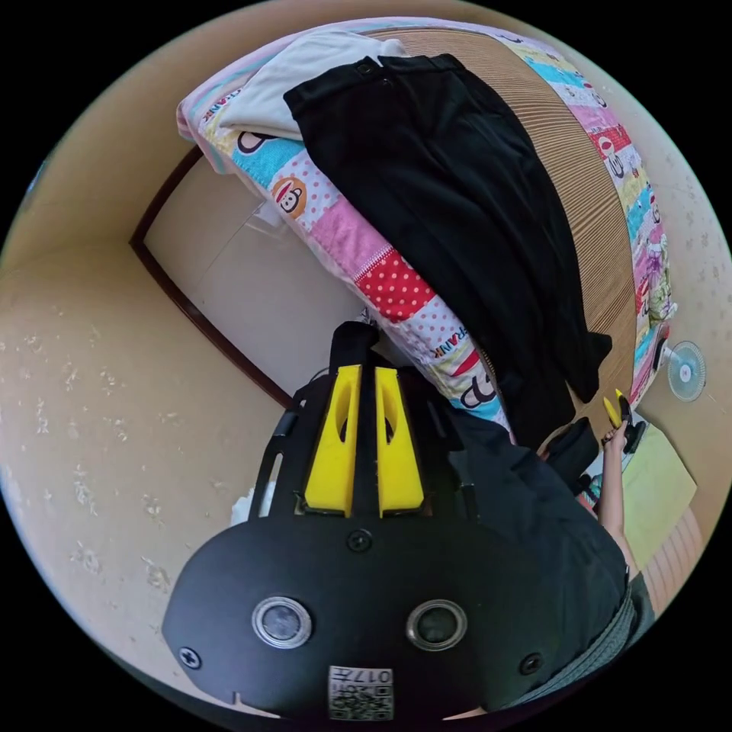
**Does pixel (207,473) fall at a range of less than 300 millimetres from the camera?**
No

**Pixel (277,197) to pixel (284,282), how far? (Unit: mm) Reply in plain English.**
About 869 millimetres.

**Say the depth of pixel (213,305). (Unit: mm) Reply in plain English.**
Looks like 1196 millimetres.

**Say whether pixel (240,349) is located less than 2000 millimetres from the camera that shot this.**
Yes

